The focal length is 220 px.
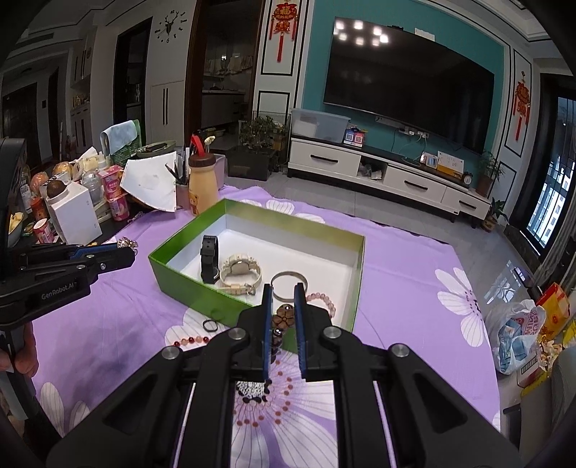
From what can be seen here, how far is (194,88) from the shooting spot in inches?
84.13

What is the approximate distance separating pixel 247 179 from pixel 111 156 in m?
1.440

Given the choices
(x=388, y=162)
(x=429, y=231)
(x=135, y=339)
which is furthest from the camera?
(x=388, y=162)

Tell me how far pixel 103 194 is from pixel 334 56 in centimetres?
204.6

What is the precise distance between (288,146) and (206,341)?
73.02 inches

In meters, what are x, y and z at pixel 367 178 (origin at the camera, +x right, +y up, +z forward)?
(0.714, 0.488, 1.793)

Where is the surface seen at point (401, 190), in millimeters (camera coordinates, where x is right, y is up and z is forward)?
(1022, 378, 1724)

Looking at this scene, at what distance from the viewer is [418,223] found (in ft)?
5.258

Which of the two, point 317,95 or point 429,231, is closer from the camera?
point 429,231

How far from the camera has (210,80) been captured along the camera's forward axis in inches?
124.54

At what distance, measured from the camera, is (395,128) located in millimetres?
1728

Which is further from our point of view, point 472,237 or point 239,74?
point 239,74

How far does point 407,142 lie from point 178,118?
2637 mm

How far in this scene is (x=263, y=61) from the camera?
1.687 m

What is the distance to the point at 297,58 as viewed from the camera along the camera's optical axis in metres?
1.604

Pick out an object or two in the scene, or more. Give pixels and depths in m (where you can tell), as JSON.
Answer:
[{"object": "black ring", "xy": [210, 325]}, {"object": "brown wooden bead bracelet", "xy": [283, 319]}, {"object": "black-and-white bead ornament", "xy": [252, 390], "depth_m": 0.207}]

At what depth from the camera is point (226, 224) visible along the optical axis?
0.458 m

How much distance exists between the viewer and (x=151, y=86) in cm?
209.3
